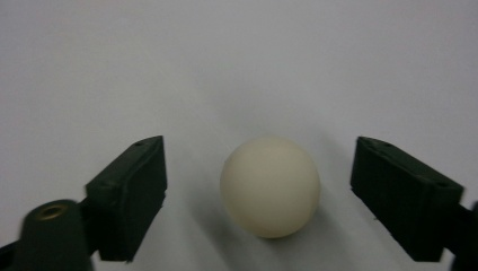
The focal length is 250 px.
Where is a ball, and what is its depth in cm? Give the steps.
Position in the image: (271, 185)
Endpoints: (270, 137), (270, 237)
Apparent size = 237 − 137 = 100 px
Physical size ≈ 3.7 cm
Depth = focal length × physical size / apparent size = 250 × 3.7 / 100 = 9.2 cm
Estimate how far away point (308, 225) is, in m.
0.112
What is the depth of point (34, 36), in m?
0.152
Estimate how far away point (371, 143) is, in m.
0.086
